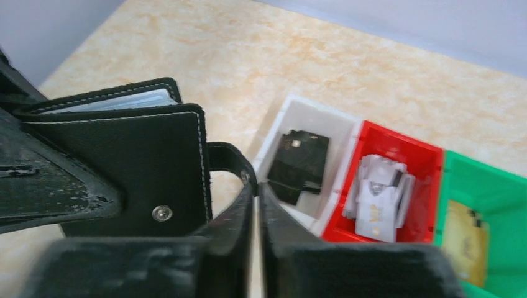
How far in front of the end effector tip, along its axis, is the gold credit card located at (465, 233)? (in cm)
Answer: 7.9 centimeters
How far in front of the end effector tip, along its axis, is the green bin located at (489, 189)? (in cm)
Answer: 12.7 centimeters
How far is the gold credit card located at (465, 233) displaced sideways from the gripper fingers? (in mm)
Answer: right by 302 millimeters
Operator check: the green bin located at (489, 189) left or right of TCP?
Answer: right
